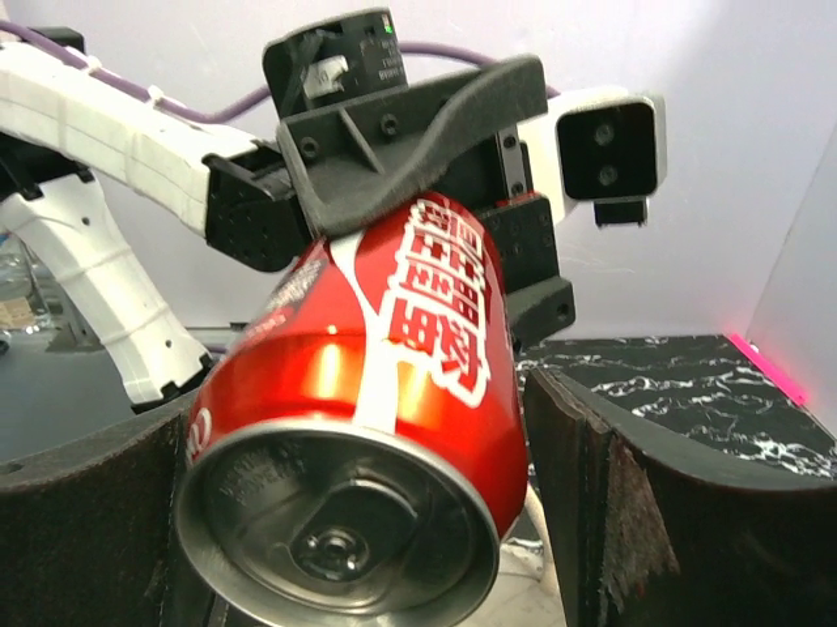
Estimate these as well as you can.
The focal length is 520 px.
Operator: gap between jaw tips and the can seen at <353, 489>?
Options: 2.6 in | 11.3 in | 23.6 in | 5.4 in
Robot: 2.6 in
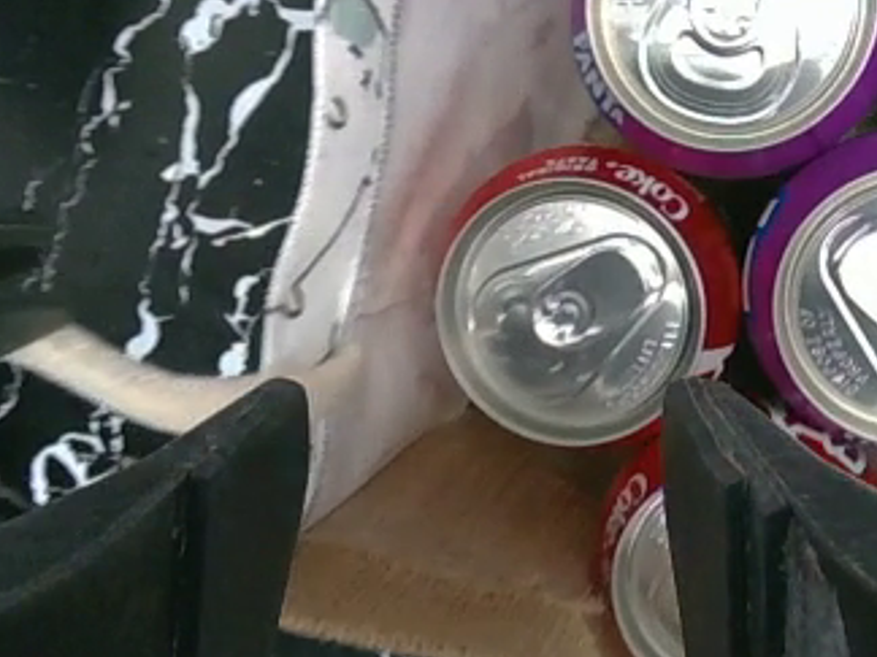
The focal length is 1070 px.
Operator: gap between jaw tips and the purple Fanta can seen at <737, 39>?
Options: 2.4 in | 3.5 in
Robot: 3.5 in
